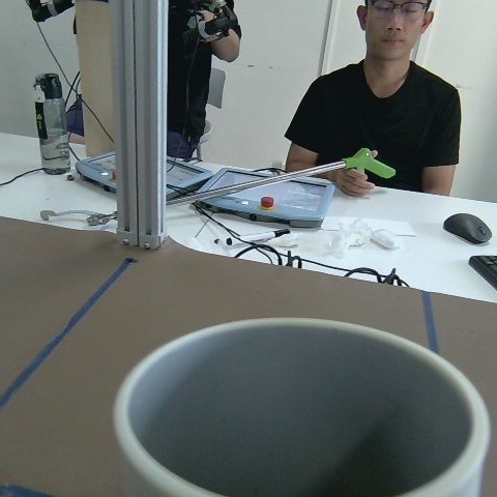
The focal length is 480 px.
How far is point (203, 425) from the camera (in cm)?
14.2
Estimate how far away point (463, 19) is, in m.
2.14
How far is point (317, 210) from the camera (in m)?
1.05
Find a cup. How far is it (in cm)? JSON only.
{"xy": [278, 406], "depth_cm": 14.8}
